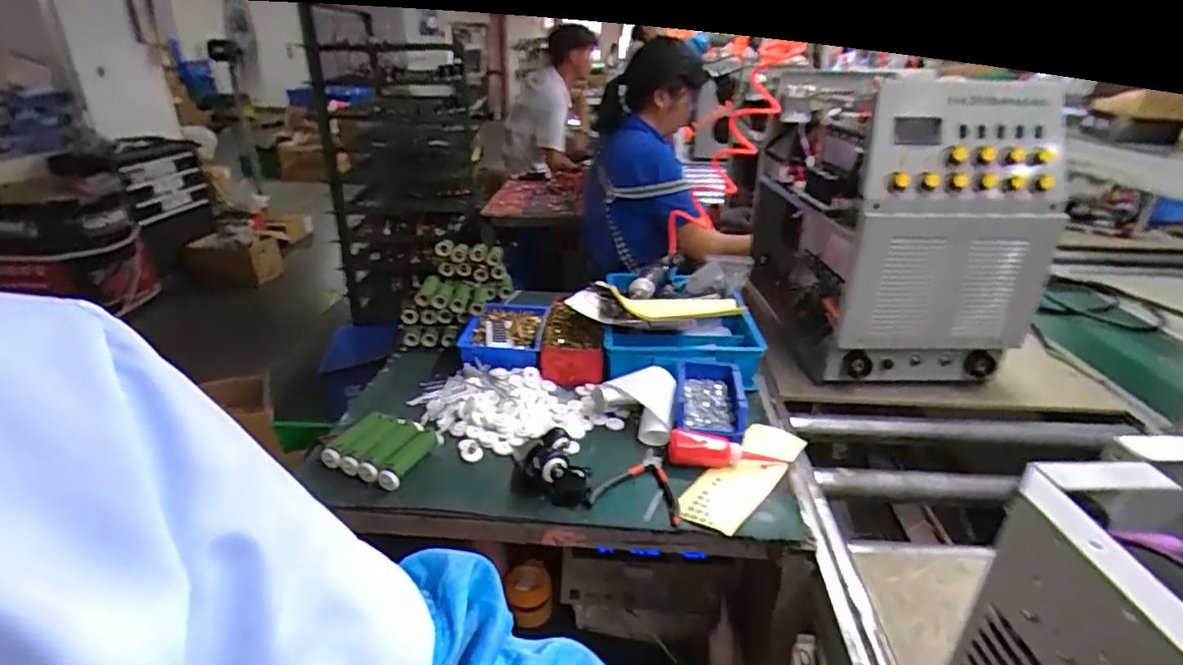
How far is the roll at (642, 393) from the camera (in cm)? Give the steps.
Edge pixels: (592, 406), (673, 406)
Real size across the line of sight ~ 12.9 cm
Size in pixels = 673 - 592 = 81 px
Focal length ~ 590 px
Distance = focal length * real size / size in pixels = 590 * 12.9 / 81 = 94.0 cm
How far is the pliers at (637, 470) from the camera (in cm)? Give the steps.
Edge pixels: (588, 499), (678, 500)
Real size across the line of sight ~ 12.3 cm
Size in pixels = sqrt((678 - 588)**2 + (500 - 499)**2) = 90 px
Distance = focal length * real size / size in pixels = 590 * 12.3 / 90 = 80.6 cm
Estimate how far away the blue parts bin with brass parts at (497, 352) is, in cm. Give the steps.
Edge pixels: (458, 336), (540, 336)
Real size across the line of sight ~ 15.6 cm
Size in pixels = 540 - 458 = 82 px
Distance = focal length * real size / size in pixels = 590 * 15.6 / 82 = 112.2 cm
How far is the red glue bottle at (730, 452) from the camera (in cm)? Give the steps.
Edge pixels: (668, 441), (791, 460)
Real size across the line of sight ~ 17.9 cm
Size in pixels = sqrt((791 - 668)**2 + (460 - 441)**2) = 124 px
Distance = focal length * real size / size in pixels = 590 * 17.9 / 124 = 85.2 cm
